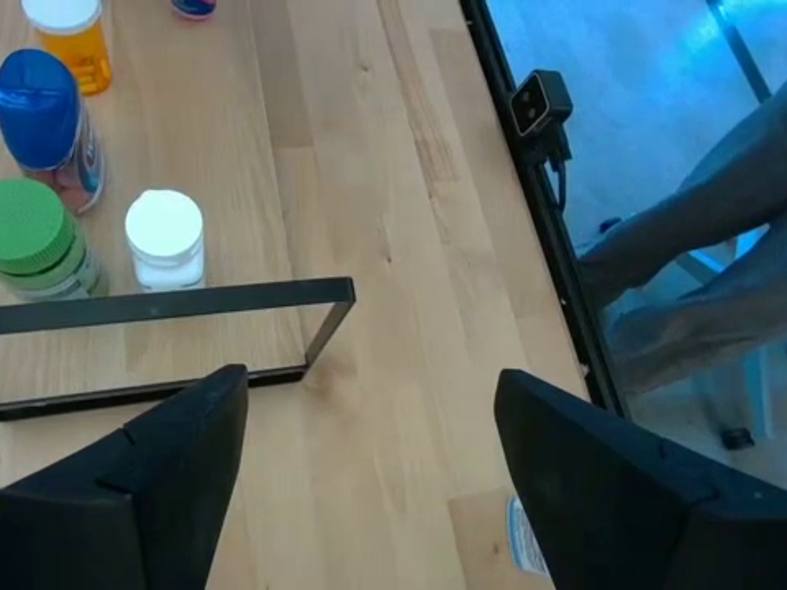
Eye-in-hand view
What's the real length of the blue-capped bottle at <38, 107>, longest dimension, in mm?
Approx. 99 mm

